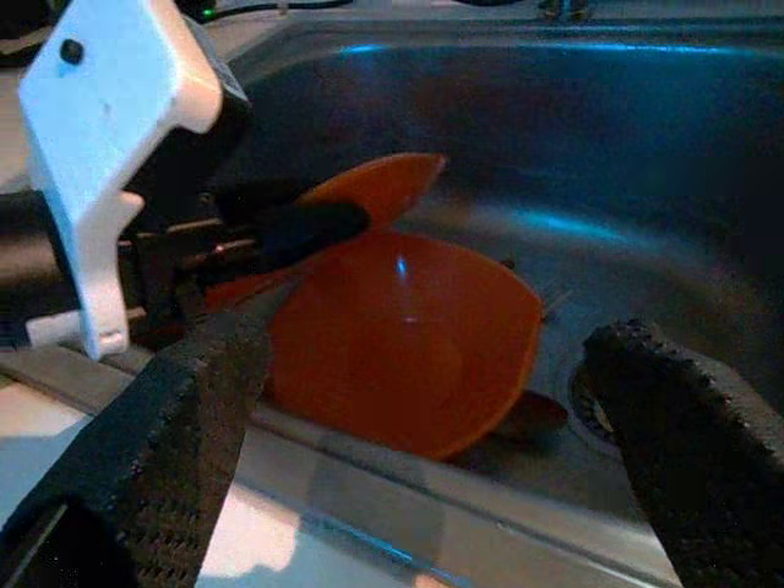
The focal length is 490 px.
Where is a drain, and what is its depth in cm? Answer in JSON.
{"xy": [583, 401], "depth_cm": 37.2}
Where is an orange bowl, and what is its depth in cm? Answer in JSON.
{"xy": [404, 346], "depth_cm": 39.3}
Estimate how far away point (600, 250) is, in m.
0.449
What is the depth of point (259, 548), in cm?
14.0
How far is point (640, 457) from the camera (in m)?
0.086
